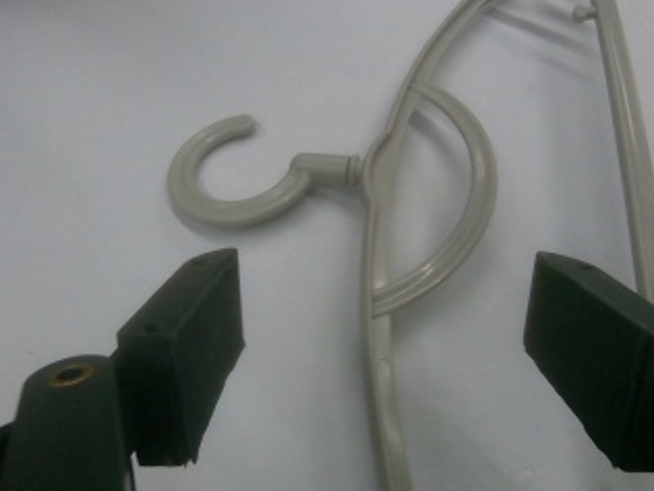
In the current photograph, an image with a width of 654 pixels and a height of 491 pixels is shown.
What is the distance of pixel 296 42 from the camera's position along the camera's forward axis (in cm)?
25.0

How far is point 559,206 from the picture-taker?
0.191m

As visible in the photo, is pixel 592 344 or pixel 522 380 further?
pixel 522 380

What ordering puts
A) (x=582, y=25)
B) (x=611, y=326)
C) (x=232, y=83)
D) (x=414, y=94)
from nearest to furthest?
(x=611, y=326), (x=414, y=94), (x=232, y=83), (x=582, y=25)

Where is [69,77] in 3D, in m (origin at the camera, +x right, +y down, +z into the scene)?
(-0.132, -0.086, 0.235)

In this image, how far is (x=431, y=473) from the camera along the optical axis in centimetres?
13.9

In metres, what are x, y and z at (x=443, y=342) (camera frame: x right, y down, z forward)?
(0.042, 0.035, 0.161)

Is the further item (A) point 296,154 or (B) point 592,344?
(A) point 296,154

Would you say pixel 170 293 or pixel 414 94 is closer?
pixel 170 293

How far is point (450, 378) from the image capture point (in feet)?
0.506

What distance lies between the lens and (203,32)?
0.836 feet

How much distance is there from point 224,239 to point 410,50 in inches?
5.91

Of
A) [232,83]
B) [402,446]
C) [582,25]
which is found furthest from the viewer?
[582,25]

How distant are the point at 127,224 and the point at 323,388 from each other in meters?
0.105

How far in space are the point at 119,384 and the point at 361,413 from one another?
0.324 feet

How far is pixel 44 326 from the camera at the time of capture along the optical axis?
166mm

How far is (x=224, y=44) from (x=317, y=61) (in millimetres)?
53

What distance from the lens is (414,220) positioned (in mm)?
188

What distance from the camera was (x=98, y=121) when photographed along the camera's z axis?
219 millimetres

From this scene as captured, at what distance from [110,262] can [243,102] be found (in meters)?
0.100

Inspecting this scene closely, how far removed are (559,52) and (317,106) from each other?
0.141 meters

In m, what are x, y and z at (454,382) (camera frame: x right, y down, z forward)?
(0.044, 0.047, 0.153)

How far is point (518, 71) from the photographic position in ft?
0.778
